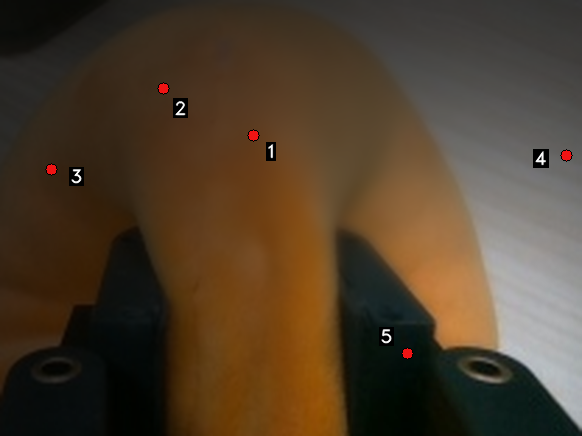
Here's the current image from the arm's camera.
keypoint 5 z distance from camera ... 8 cm.
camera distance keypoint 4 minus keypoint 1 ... 19 cm.
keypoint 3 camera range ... 11 cm.
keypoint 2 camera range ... 9 cm.
